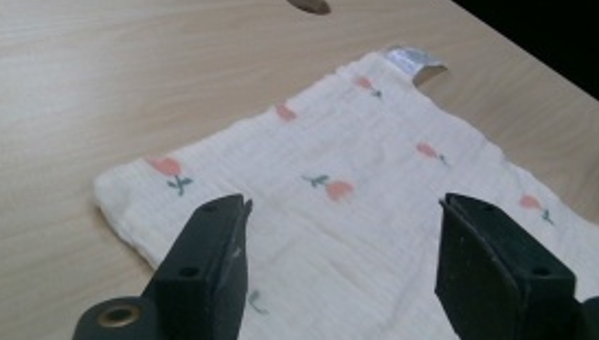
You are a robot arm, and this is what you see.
Compare the depth of the point at [321, 235] and the point at [431, 112]; which is closer to the camera? Reply in plain English.

When the point at [321, 235] and the point at [431, 112] are compared by distance to the camera, the closer is the point at [321, 235].

Need the closer of the point at [374, 16] and the point at [310, 69] to the camera. Reply in plain English.

Weighing the point at [374, 16] against the point at [310, 69] for camera distance, the nearer is the point at [310, 69].

Tell me how far into the scene the point at [251, 244] sits, measured from the camera. [cm] Reply in plain English.

The camera depth at the point at [251, 244] is 23.0 cm.

What's the distance from my viewpoint to the point at [139, 220]? [cm] Reply in plain English.

In this image, the depth of the point at [139, 220] is roughly 21.9 cm.

what is distance of the point at [501, 290] to the camera
[cm] Reply in plain English.

In this image, the depth of the point at [501, 290] is roughly 7.3 cm.

